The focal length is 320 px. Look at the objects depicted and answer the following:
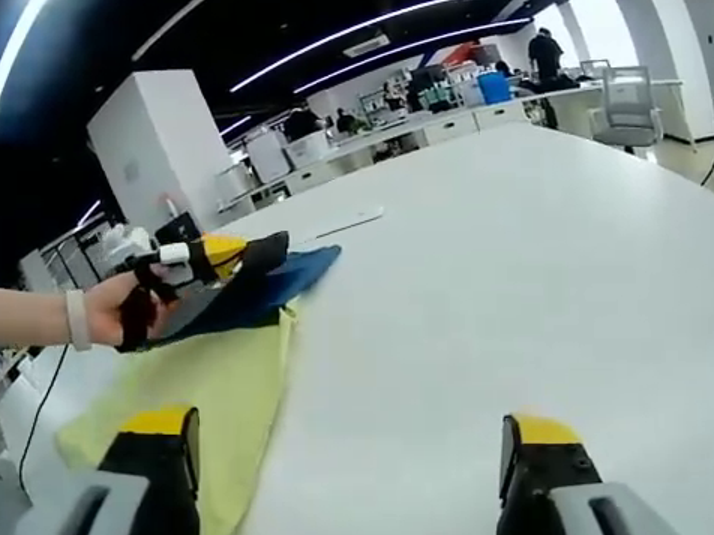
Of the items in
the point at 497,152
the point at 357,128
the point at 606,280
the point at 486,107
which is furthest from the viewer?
the point at 357,128

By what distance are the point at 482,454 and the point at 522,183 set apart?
378 mm

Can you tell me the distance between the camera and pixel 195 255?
0.302 meters

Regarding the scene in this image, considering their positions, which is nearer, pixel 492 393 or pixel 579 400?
pixel 579 400

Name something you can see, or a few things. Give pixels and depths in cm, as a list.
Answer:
- dark blue garment [242,303]: 37.4 cm
- yellow template [207,415]: 20.8 cm

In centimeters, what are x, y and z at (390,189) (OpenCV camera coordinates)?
(6.9, -15.8, 63.0)

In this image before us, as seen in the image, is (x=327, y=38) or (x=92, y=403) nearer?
(x=92, y=403)

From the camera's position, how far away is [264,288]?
15.39 inches

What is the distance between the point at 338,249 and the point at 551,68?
4431 millimetres

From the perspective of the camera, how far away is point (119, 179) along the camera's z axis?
2493mm

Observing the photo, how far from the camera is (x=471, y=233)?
1.055 ft

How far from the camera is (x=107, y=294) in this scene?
260 millimetres

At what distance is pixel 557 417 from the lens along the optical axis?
0.381 ft

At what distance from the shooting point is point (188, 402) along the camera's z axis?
23.1 centimetres

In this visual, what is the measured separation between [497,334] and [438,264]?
0.388 feet

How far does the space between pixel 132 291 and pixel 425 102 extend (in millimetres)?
5713

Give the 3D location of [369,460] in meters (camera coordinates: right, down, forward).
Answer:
(0.007, 0.099, 0.141)

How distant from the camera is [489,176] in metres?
0.468
